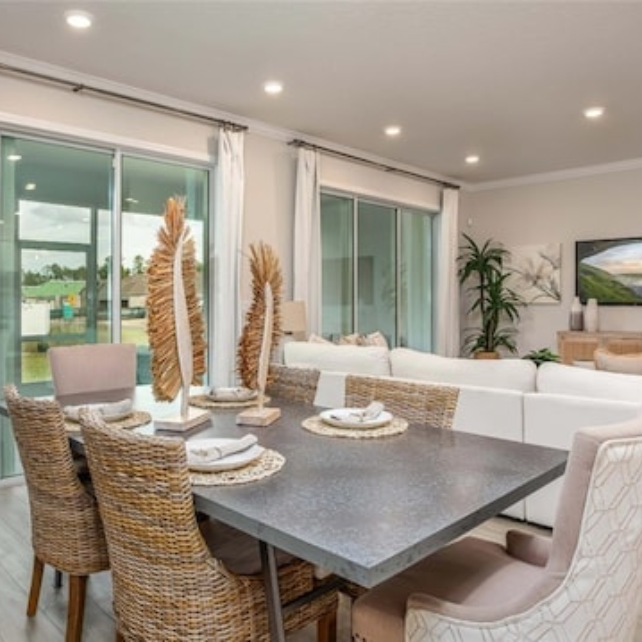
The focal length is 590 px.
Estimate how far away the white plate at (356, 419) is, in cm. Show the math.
Edges: (319, 415), (393, 419)
Real size ≈ 25.3 cm
Size in the image = √((393 - 319)² + (419 - 415)²) = 74 px
Depth = focal length × real size / size in the image = 590 × 25.3 / 74 = 201.7 cm
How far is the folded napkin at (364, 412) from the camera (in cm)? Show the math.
Edges: (355, 421), (384, 405)
Real size ≈ 11.5 cm
Size in the image = √((384 - 355)² + (421 - 405)²) = 33 px
Depth = focal length × real size / size in the image = 590 × 11.5 / 33 = 205.6 cm
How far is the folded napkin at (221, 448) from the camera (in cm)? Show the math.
Edges: (185, 449), (257, 442)
Real size ≈ 19.1 cm
Size in the image = √((257 - 185)² + (449 - 442)²) = 72 px
Depth = focal length × real size / size in the image = 590 × 19.1 / 72 = 156.5 cm
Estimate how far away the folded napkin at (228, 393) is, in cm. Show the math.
Edges: (207, 394), (256, 394)
Real size ≈ 21.2 cm
Size in the image = 256 - 207 = 49 px
Depth = focal length × real size / size in the image = 590 × 21.2 / 49 = 255.3 cm
